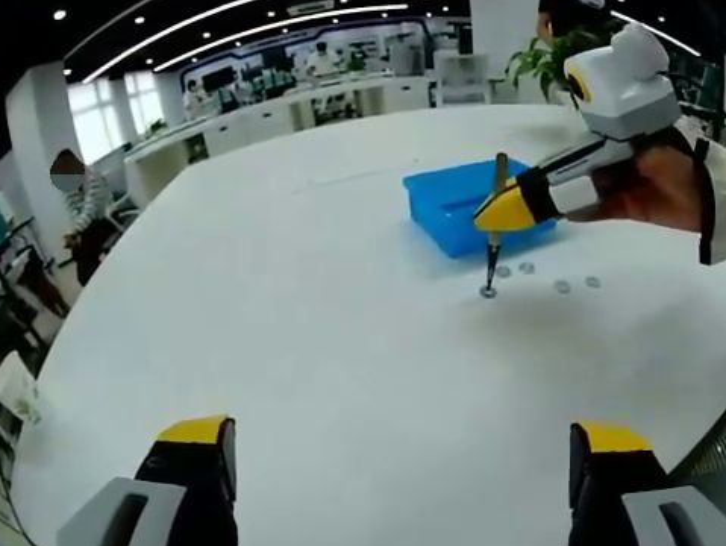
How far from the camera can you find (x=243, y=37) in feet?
14.000

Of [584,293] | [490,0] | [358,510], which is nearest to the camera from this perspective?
[358,510]

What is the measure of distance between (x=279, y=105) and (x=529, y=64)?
7.336ft

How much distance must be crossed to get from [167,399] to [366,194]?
1.264ft

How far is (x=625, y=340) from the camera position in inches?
7.60

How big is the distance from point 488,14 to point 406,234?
358.2 cm

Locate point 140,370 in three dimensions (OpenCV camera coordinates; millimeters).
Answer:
(-238, 101, 266)

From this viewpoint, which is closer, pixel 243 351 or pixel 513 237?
pixel 243 351

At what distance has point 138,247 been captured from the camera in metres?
0.512

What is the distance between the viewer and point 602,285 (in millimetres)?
246

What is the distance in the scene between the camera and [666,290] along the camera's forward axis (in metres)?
0.216

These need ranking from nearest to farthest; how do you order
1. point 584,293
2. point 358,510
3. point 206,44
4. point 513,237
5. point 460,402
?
point 358,510 → point 460,402 → point 584,293 → point 513,237 → point 206,44

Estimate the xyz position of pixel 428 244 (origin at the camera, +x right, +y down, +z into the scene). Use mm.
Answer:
(72, -31, 348)

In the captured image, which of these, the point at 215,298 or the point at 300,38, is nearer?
the point at 215,298

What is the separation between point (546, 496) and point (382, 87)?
276.0 cm

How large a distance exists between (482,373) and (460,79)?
283.3 centimetres

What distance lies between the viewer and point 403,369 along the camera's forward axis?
8.97 inches

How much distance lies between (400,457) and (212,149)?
2840 mm

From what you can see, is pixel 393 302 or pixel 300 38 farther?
pixel 300 38

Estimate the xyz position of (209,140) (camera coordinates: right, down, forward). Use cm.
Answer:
(-134.4, -110.8, 235.0)

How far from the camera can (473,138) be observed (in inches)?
25.88

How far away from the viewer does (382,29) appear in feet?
14.372

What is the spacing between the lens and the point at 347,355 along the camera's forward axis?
0.812 feet
